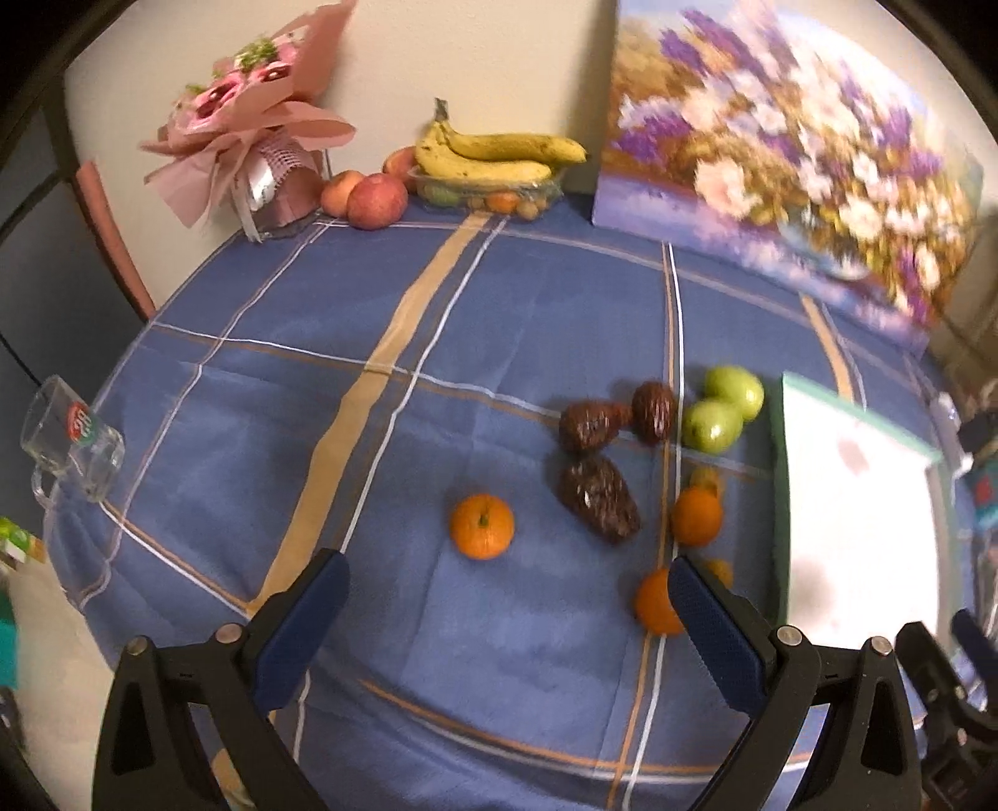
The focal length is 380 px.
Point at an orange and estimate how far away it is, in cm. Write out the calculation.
Pixel: (482, 526)
Edge pixels: (482, 493), (482, 559)
Size in the image = 559 - 493 = 66 px
Real size: about 3.6 cm
Depth = focal length * real size / size in the image = 380 * 3.6 / 66 = 20.7 cm
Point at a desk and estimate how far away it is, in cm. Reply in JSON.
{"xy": [262, 437], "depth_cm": 24.8}
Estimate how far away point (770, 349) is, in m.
0.30
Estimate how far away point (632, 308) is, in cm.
31.7
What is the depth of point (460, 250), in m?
0.36
